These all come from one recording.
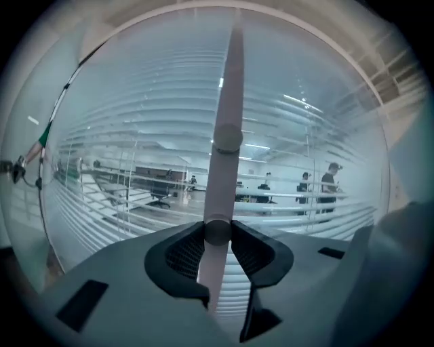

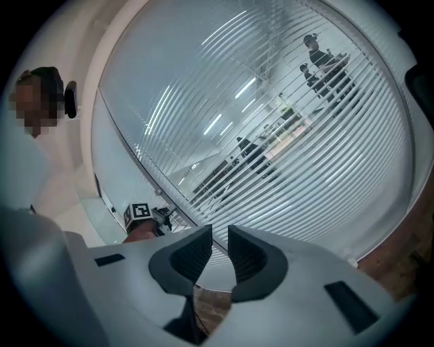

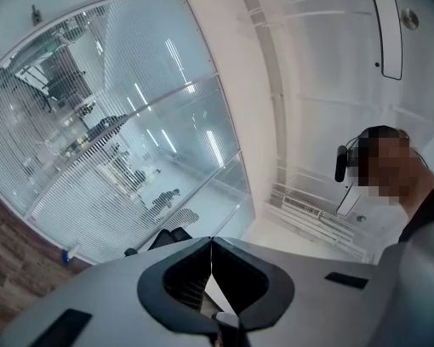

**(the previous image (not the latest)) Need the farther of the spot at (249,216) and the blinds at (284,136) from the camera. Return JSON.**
{"result": "spot at (249,216)"}

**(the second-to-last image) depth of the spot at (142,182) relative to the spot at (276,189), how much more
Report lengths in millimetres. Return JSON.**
{"result_mm": 179}

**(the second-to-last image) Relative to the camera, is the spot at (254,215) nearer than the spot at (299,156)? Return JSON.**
{"result": false}

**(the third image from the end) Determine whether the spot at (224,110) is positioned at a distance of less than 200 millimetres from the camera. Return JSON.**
{"result": true}

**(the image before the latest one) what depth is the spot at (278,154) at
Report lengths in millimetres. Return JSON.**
{"result_mm": 243}

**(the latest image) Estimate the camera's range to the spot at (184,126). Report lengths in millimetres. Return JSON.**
{"result_mm": 1136}

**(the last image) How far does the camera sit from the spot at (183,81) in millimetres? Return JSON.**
{"result_mm": 969}

